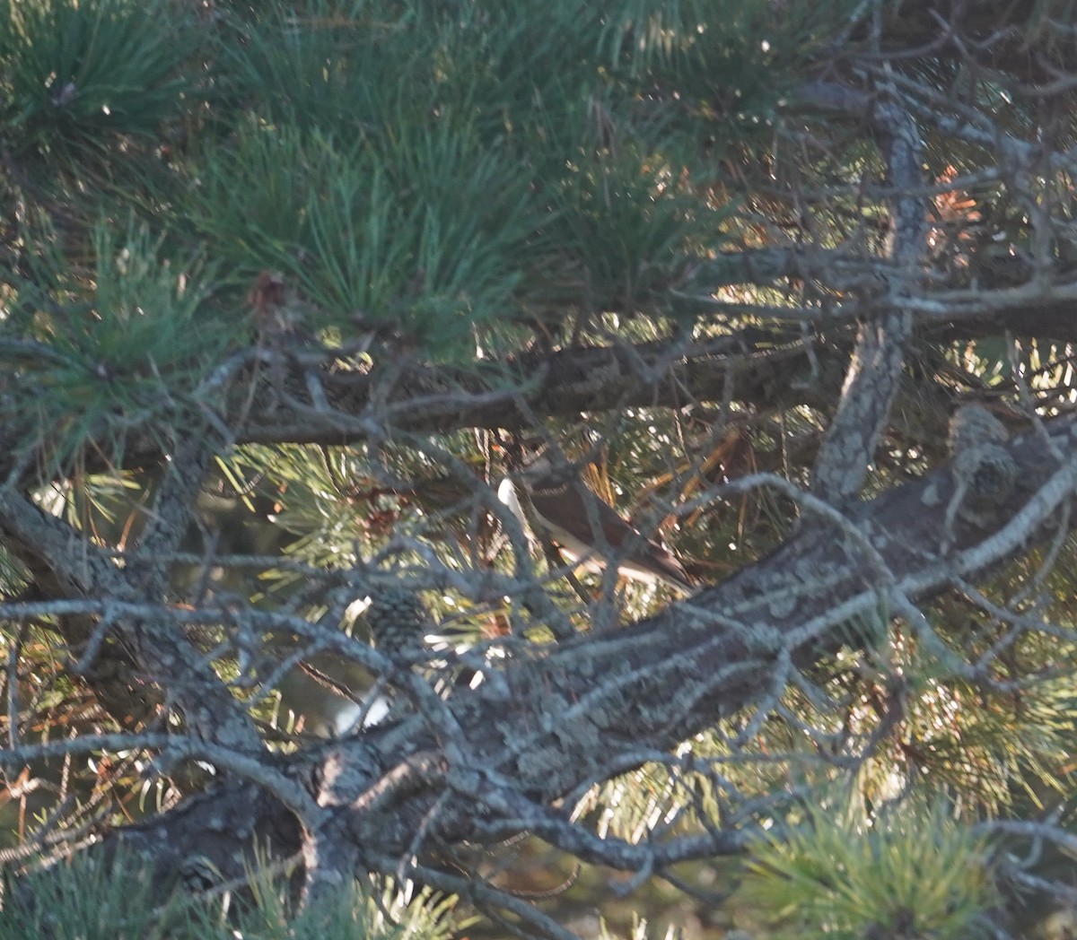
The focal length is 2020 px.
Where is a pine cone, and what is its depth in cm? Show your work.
Location: (980, 457)
Opposite edges: (970, 404), (990, 508)
Size in the image = sqrt((990 - 970)^2 + (508 - 404)^2) = 106 px
True size: about 6.0 cm
Distance = focal length * true size / size in the image = 2020 * 6.0 / 106 = 114.3 cm
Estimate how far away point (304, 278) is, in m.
0.933
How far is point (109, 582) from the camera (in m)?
1.170
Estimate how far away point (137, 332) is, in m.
0.918
